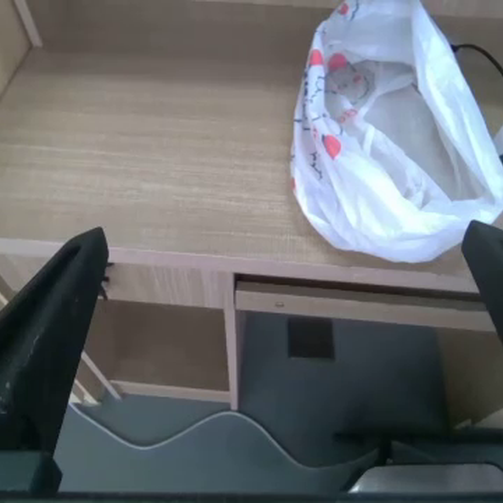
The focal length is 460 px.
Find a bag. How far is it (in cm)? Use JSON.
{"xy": [410, 147], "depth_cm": 53.0}
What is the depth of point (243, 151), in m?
0.530
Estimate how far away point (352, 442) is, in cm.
103.0
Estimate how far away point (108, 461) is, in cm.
100.2
